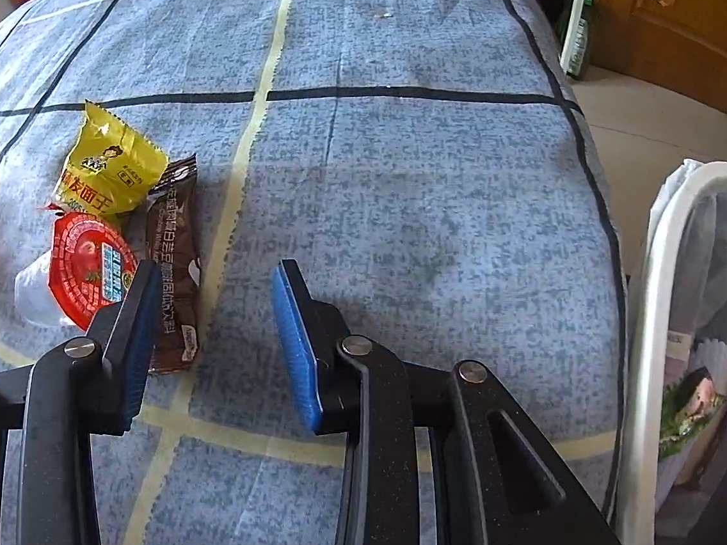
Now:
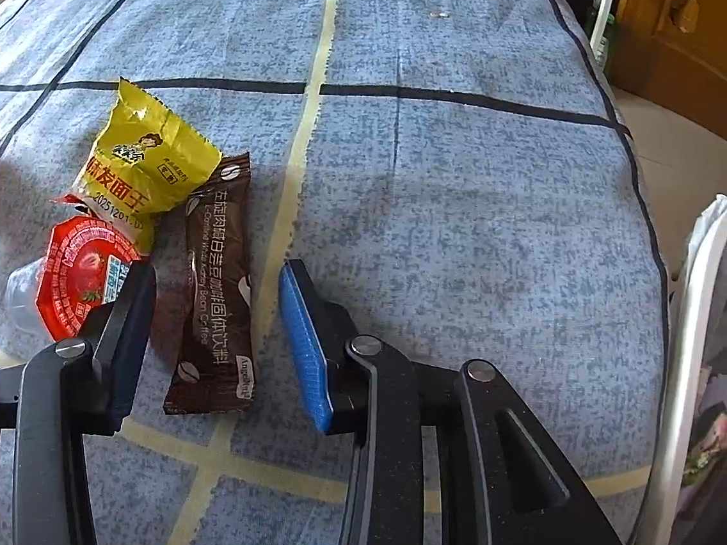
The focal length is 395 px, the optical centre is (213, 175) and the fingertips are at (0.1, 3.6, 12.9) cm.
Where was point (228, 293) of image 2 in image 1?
[179, 275]
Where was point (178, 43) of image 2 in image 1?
[145, 63]
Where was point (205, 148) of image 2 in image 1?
[156, 155]
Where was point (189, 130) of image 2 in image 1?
[142, 140]
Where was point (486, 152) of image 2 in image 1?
[416, 139]
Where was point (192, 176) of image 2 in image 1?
[146, 179]
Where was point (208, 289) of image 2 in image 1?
[160, 272]
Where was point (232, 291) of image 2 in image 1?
[183, 273]
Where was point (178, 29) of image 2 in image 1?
[145, 50]
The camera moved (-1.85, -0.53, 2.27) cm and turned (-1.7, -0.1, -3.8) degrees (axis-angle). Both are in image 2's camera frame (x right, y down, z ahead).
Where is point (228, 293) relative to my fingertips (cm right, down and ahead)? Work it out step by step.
Match in image 1: (179, 275)
Lens distortion: small
Corrected for the turn = (179, 275) rotated by (1.7, 0.1, 3.8) degrees = (174, 260)
Shift in x = 174 - 228 = -54 px
Pixels from centre = 174 - 213 = -39 px
Depth = (focal length * move right - pixels from centre * move ahead) / shift = (395 * (-1.85) - (-39) * 2.27) / (-54) = (-730.75 - (-88.53)) / (-54) = -642.22 / (-54) = 11.9 cm
Right of the camera ~ 0.5 cm
Down from the camera ~ 3.7 cm
Offset = (right, down, depth) - fingertips = (0.5, 3.7, 11.9) - (0.1, 3.6, 12.9) = (0.4, 0.1, -1.0) cm
Between the fingers? yes
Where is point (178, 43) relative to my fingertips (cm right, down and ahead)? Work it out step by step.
Match in image 1: (145, 63)
Lens distortion: small
Corrected for the turn = (145, 63) rotated by (1.7, 0.1, 3.8) degrees = (153, 46)
Shift in x = 153 - 178 = -25 px
Pixels from centre = 153 - 213 = -60 px
Depth = (focal length * move right - pixels from centre * move ahead) / shift = (395 * (-1.85) - (-60) * 2.27) / (-25) = (-730.75 - (-136.2)) / (-25) = -594.55 / (-25) = 23.8 cm
Right of the camera ~ -2.2 cm
Down from the camera ~ -8.3 cm
Offset = (right, down, depth) - fingertips = (-2.2, -8.3, 23.8) - (0.1, 3.6, 12.9) = (-2.3, -11.9, 10.9) cm
Between the fingers? no
